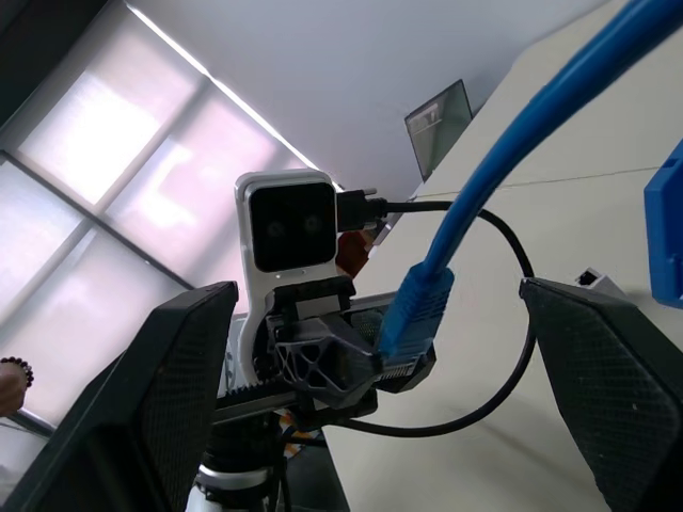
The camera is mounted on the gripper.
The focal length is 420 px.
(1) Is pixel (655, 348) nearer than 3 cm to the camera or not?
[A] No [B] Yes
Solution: [A] No
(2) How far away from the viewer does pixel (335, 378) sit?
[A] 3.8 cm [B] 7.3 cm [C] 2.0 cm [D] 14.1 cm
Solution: [D] 14.1 cm
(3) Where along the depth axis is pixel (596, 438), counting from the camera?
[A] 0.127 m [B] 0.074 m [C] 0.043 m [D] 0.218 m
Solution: [B] 0.074 m
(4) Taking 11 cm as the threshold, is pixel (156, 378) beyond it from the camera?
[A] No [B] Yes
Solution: [A] No
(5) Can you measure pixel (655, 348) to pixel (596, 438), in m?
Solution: 0.020 m
